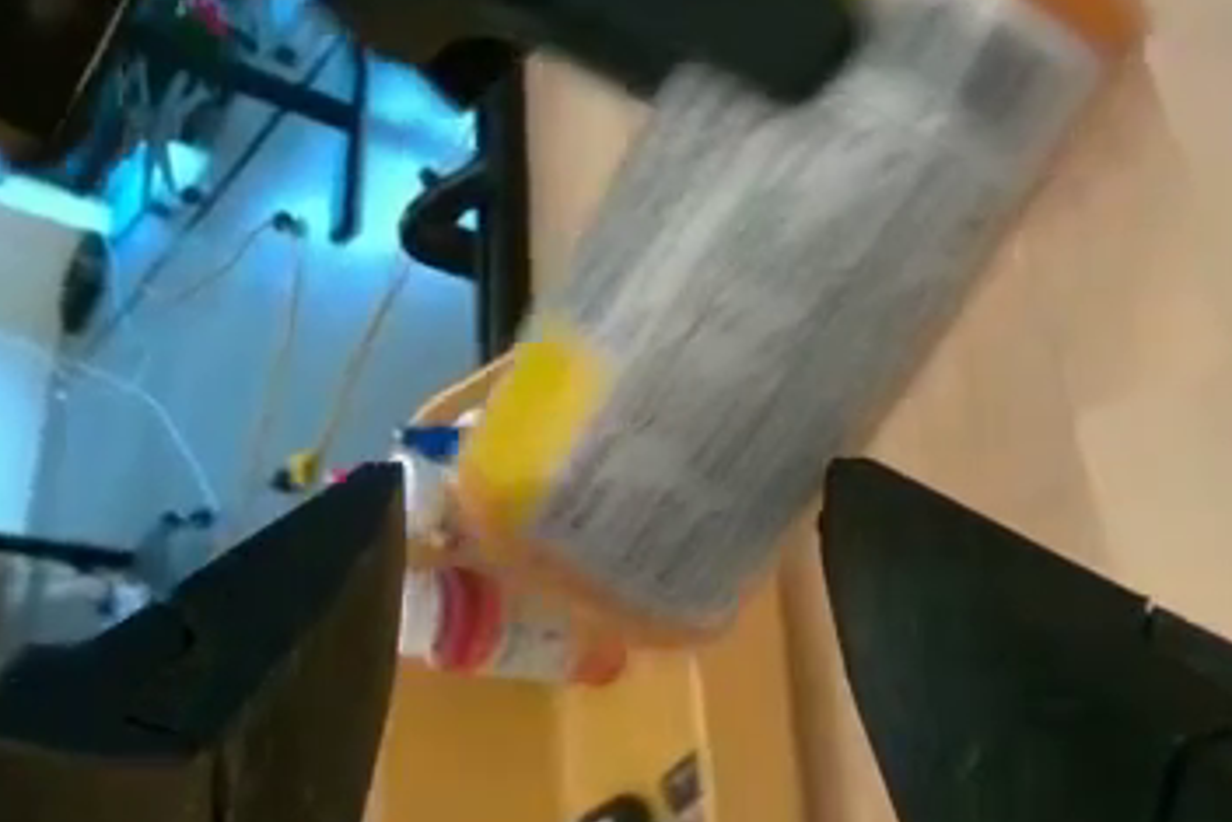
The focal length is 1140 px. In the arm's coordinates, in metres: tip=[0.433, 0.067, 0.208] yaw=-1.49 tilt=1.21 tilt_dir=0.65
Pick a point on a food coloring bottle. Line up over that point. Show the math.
Food coloring bottle: pixel (761, 267)
Spot straight below the gripper: (629, 508)
Offset right in the image ≈ 0.021 m
Offset up in the image ≈ 0.015 m
Image right, in the arm's axes = (cos(yaw), sin(yaw)) = (cos(-1.49), sin(-1.49)) = (0.081, -0.997)
Image up, in the arm's axes = (-sin(yaw), cos(yaw)) = (0.997, 0.081)
Move = offset right × image right + offset up × image up = 0.021 × (0.081, -0.997) + 0.015 × (0.997, 0.081) = (0.017, -0.020) m
New position = tip + move = (0.433, 0.067) + (0.017, -0.020) = (0.450, 0.047) m
Length of the move = √(0.017² + (-0.020)²) = 0.026 m
Lined up to begin with (within 0.02 m)? 0.026 ≥ 0.02, so no
